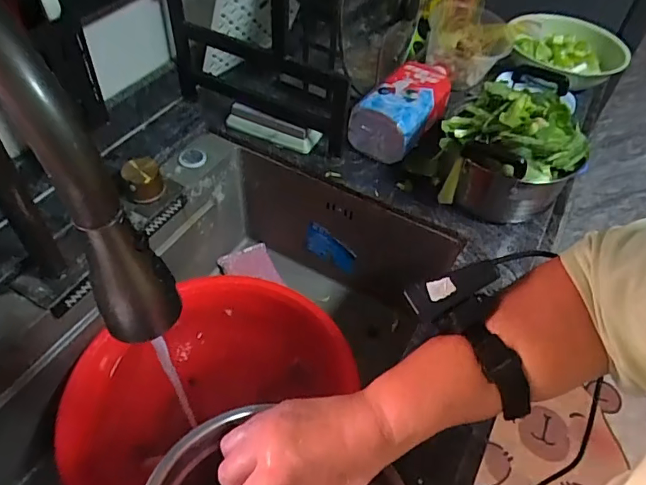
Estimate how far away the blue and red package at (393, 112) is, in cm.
67.1
